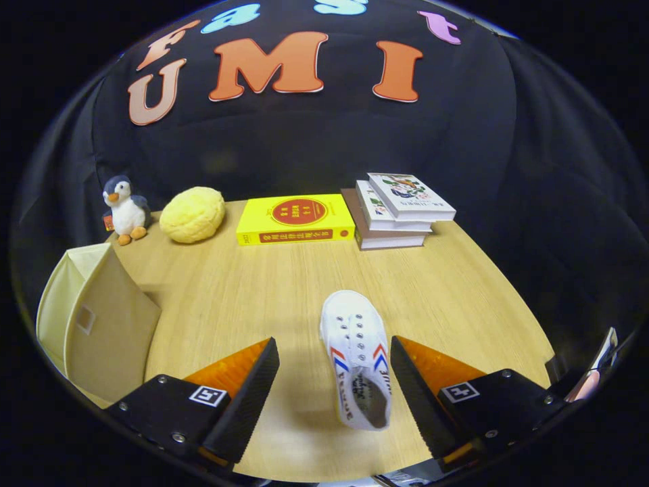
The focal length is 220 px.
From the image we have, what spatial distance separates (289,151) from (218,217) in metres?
0.36

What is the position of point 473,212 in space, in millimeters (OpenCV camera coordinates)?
(673, -172, 836)

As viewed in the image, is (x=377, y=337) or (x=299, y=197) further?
(x=299, y=197)

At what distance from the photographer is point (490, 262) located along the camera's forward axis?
18.18 inches

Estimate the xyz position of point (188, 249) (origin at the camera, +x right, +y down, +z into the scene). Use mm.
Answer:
(-343, 13, 484)

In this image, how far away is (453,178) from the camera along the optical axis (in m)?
0.75

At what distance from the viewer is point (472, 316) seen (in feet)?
1.07

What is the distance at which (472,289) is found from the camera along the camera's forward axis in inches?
15.19

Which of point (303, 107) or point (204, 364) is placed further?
point (303, 107)

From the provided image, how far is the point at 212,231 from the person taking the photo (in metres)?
0.52

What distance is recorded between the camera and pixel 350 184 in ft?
2.54

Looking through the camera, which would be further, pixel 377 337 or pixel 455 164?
pixel 455 164

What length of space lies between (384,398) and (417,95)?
893mm

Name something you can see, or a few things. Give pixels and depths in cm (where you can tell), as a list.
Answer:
- yellow book (295, 219): 52.5 cm
- wooden table (230, 297): 37.1 cm
- white shoe (359, 357): 23.4 cm
- yellow bun-like cushion (193, 214): 45.1 cm
- cream fabric storage box (95, 325)
- penguin toy (124, 208)

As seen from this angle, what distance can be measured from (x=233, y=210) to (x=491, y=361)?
0.78m

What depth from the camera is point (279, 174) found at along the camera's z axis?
73.5 centimetres

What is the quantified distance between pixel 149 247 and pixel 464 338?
30.64 inches

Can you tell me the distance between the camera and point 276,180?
29.49 inches
